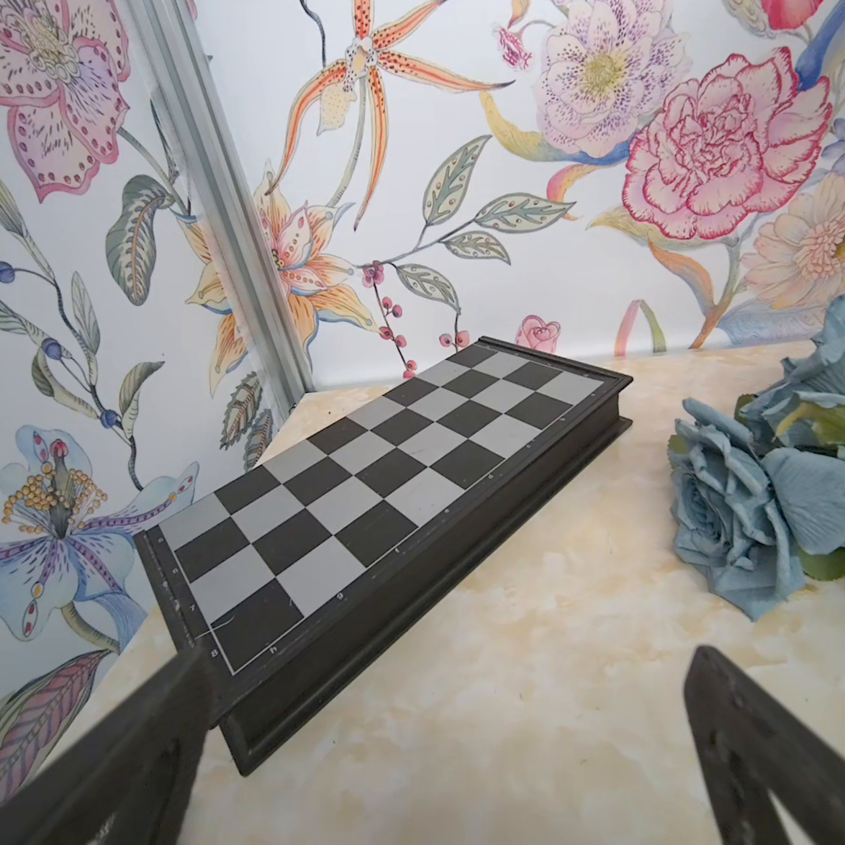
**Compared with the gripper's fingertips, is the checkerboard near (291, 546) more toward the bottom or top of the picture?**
top

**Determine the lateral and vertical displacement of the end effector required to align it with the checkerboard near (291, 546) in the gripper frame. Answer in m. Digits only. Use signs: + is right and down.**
(-0.089, 0.101)

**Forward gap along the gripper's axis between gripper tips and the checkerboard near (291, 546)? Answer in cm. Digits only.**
14.6

